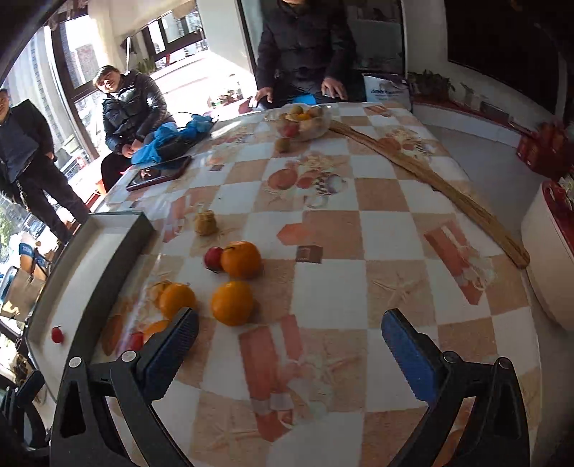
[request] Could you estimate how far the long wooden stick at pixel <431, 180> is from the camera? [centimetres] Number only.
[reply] 23.8
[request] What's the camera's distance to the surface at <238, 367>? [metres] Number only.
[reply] 0.150
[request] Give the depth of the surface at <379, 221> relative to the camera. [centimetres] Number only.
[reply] 22.0
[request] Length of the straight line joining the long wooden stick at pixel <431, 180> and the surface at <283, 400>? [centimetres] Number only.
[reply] 29.3
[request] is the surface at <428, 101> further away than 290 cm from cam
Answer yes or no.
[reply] no
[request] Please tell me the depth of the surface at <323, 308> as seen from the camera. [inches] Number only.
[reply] 6.8
